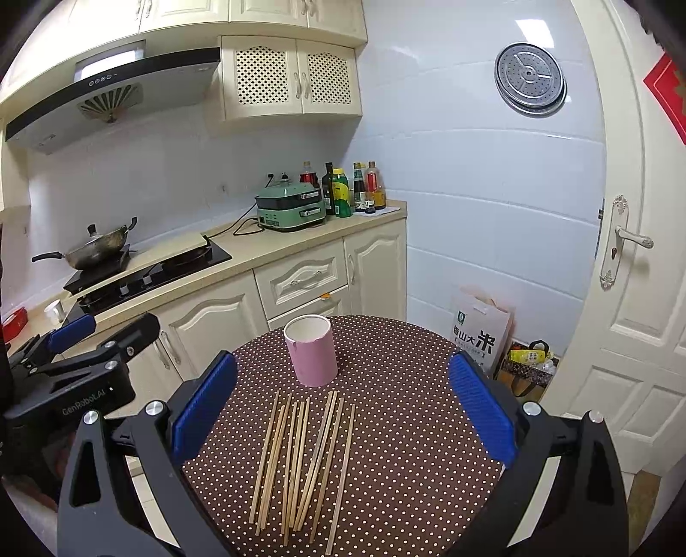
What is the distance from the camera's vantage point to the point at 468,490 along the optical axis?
228mm

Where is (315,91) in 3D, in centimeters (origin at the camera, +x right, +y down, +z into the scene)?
(-12.4, -89.3, 101.6)

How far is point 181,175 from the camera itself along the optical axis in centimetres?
104.0

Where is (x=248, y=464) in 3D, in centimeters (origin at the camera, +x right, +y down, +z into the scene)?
(-13.6, 26.9, 30.0)

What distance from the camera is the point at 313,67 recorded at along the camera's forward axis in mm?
959

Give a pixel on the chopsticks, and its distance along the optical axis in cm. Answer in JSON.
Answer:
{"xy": [299, 462], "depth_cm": 30.3}

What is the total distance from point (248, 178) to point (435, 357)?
4.071 ft

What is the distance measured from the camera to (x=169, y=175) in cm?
100.5

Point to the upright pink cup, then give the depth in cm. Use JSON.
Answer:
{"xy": [311, 351], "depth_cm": 40.5}

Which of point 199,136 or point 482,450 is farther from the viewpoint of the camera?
point 199,136

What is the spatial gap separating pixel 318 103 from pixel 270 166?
43.7 cm

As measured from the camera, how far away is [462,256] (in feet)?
3.558

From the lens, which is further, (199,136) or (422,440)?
(199,136)

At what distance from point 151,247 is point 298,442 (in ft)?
3.455

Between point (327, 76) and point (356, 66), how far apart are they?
0.714 feet

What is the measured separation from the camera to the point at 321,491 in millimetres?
261

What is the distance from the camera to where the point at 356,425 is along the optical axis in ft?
1.181

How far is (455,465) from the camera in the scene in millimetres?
269

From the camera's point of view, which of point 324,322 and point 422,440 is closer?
point 422,440
